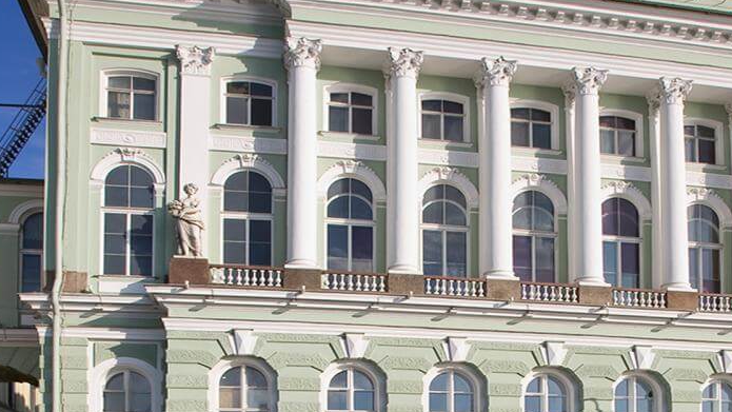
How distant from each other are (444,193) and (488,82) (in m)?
3.24

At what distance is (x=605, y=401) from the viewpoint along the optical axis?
35.4 m

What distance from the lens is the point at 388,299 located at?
111 ft

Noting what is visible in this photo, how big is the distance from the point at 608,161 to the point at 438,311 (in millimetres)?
7151

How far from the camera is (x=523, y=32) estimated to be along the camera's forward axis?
3625cm

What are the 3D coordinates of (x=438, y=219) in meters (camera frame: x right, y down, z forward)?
(1.99, 0.37, 36.35)

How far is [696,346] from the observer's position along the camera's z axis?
36307 millimetres

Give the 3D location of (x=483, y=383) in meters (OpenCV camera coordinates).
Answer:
(3.09, 4.64, 34.76)

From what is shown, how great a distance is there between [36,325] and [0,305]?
2.70 metres

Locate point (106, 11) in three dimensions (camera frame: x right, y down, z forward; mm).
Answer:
(-6658, -5016, 34934)

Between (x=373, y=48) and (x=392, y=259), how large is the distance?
18.3 feet

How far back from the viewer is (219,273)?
110 feet

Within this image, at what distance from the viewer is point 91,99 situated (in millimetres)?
34817

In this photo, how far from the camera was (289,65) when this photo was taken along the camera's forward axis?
114ft

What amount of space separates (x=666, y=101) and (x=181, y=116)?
13.4 m

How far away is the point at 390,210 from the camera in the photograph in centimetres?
3506

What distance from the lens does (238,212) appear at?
1381 inches

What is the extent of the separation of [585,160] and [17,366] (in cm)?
1616
